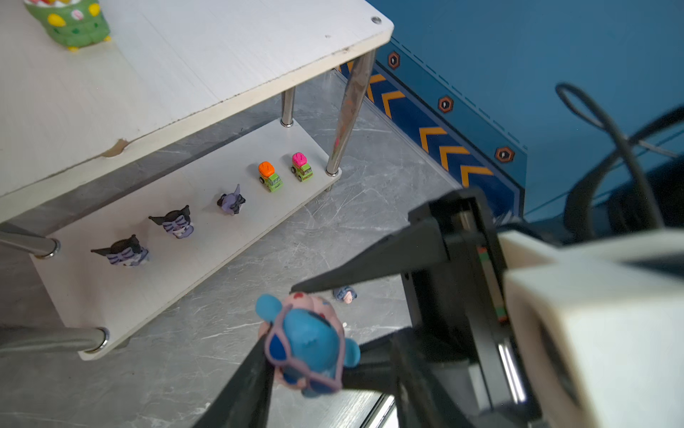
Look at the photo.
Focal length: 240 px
The TCP must translate sideways to align with the blue-and-pink toy at (307,348), by 10 mm to the left.
